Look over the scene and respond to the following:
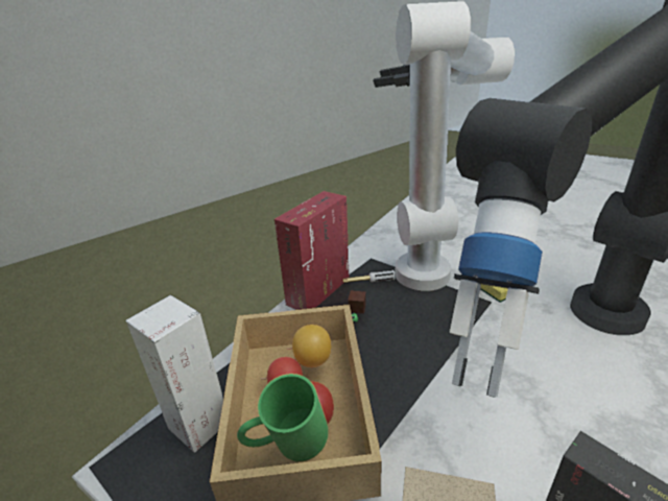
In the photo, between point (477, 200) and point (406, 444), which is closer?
point (477, 200)

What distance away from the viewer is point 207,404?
0.571 meters

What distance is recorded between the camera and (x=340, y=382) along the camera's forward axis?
0.672 meters

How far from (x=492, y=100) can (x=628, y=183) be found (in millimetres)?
376

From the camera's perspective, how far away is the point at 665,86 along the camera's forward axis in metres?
0.584

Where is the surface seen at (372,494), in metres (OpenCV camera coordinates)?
(0.048, 0.307, 0.509)

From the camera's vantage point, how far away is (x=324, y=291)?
86.4 cm

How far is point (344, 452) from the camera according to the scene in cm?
56.5

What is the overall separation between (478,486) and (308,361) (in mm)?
289

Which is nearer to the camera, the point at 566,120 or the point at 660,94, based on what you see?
the point at 566,120

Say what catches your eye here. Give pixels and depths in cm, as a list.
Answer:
- box [313,249]: 79.0 cm
- cube [357,302]: 81.6 cm
- screwdriver [375,277]: 91.0 cm
- mug [288,412]: 55.1 cm

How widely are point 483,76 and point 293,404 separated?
808mm

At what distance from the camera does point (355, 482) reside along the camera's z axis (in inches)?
19.39

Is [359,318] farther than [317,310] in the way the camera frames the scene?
Yes

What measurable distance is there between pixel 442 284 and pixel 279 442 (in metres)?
0.529

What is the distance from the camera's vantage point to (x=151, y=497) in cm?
52.7

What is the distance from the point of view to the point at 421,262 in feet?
2.875

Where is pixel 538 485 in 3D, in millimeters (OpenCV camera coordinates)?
(262, 302, 519)
